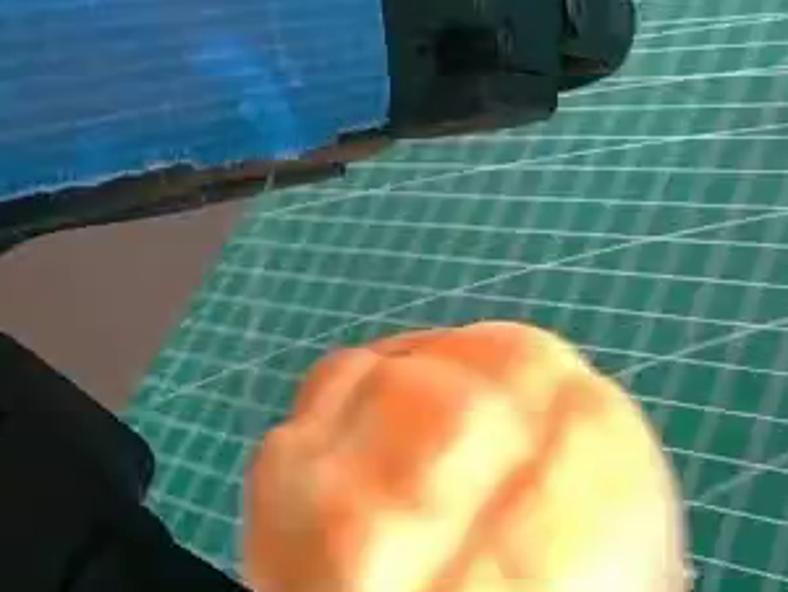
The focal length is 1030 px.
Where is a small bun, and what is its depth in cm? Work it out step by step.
Location: (475, 525)
Edges: (244, 531), (684, 531)
Span in pixels = 684 − 244 = 440 px
Physical span ≈ 7.3 cm
Distance from the camera = focal length × physical span / span in pixels = 1030 × 7.3 / 440 = 17.1 cm
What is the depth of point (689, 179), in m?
0.231
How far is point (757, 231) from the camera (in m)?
0.214
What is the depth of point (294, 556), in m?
0.167
